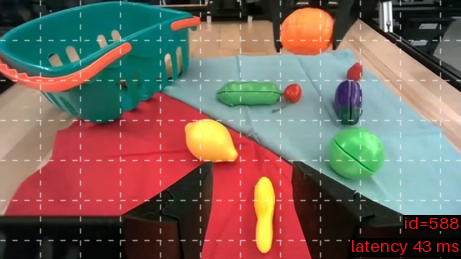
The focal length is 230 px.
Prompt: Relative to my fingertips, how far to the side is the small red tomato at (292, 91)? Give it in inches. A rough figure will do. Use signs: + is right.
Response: 3

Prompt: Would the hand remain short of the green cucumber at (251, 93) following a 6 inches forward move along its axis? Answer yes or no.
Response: yes

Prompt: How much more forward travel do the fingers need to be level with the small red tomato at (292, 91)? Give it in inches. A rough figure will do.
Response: 9

